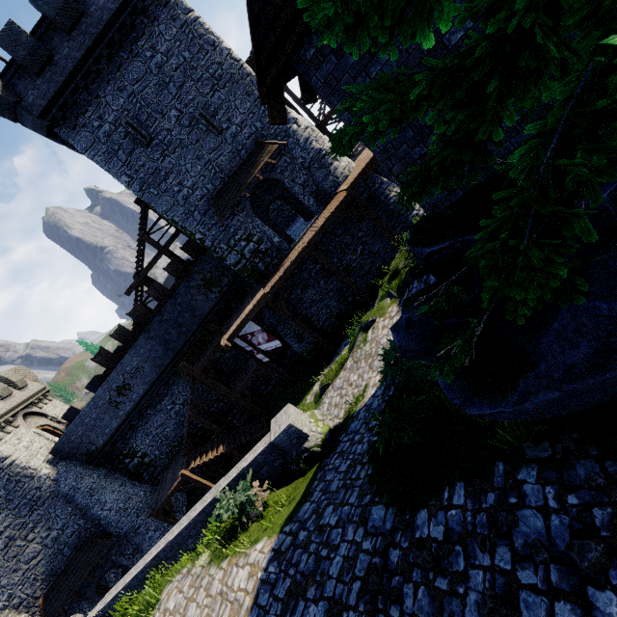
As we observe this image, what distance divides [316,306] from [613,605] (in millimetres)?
18532

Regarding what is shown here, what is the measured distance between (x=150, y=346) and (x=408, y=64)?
2208 centimetres

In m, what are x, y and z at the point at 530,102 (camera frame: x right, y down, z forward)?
(2.78, -2.58, 3.86)

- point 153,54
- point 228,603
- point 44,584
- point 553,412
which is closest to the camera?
point 553,412

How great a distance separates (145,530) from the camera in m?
21.3

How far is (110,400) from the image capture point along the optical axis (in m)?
21.5

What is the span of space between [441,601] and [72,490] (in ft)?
81.1

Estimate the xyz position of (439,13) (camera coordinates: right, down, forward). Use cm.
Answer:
(85, -191, 200)

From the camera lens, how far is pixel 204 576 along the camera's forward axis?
8484mm

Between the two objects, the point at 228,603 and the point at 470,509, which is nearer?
the point at 470,509

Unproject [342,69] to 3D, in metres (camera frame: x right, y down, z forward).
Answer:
(0.56, -3.87, 5.00)

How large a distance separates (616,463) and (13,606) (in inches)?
1259

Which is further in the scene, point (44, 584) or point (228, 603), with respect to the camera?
point (44, 584)

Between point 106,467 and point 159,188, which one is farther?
point 106,467

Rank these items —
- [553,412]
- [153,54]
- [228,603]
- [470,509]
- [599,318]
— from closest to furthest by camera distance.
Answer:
[599,318]
[553,412]
[470,509]
[228,603]
[153,54]

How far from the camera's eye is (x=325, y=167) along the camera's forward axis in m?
19.8

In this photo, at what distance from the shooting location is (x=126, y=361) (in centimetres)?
2139

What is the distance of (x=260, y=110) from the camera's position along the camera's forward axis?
18391mm

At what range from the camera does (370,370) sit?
39.9ft

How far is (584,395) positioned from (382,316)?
10.3 meters

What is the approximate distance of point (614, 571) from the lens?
316cm

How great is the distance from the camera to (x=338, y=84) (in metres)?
5.16

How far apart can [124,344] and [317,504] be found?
19.7 metres
